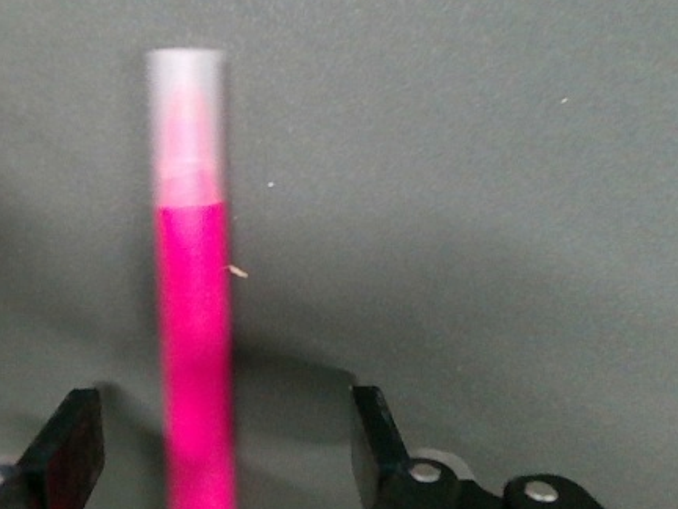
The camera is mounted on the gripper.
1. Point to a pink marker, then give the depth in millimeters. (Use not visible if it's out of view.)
(196, 346), 145 mm
